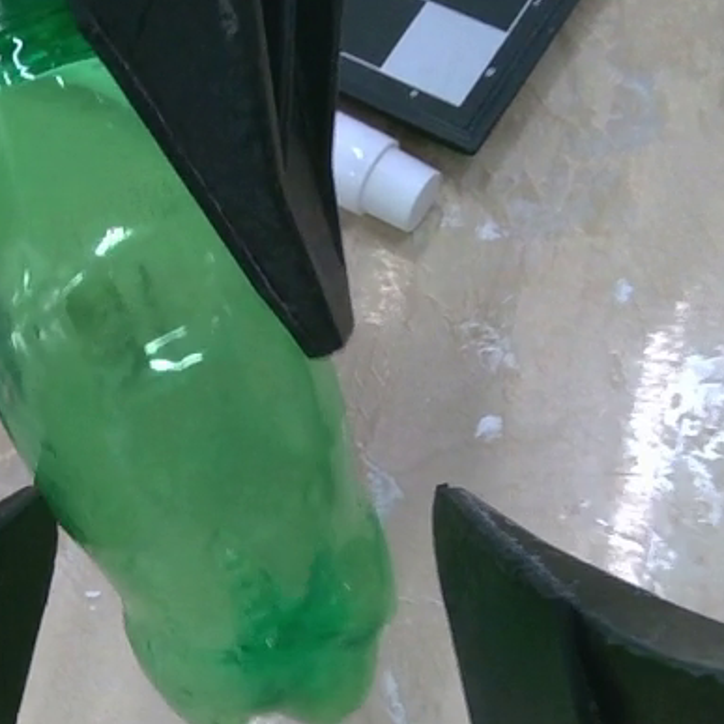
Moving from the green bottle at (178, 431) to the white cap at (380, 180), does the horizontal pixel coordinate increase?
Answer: Yes.
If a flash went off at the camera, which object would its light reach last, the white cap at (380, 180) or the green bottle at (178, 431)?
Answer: The white cap.
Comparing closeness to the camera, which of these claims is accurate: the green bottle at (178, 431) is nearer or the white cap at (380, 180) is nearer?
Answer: The green bottle is nearer.
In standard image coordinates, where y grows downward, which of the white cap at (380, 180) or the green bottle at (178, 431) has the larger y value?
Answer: The green bottle.
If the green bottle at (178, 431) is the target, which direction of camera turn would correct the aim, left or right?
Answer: Left.
